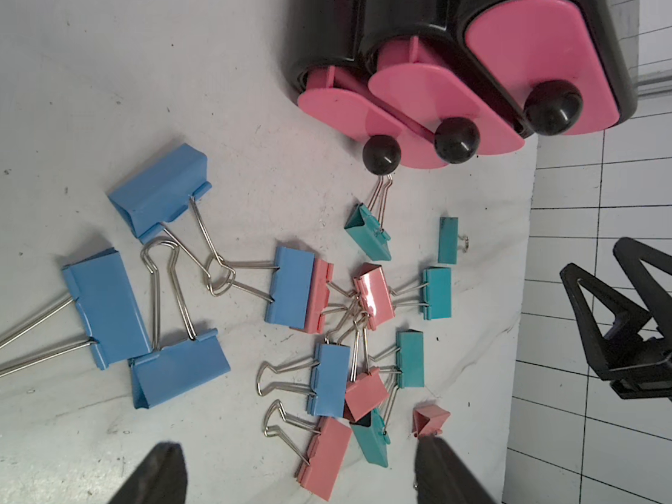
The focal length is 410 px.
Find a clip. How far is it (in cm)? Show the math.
Pixel: (154, 195)
Edge pixels: (125, 220), (206, 161)
Size in the image = sqrt((206 - 125)^2 + (220 - 161)^2) = 100 px
Real size ≈ 5.3 cm
Depth = focal length * real size / size in the image = 410 * 5.3 / 100 = 21.7 cm
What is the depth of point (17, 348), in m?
0.179
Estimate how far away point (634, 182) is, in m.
0.714
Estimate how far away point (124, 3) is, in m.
0.211
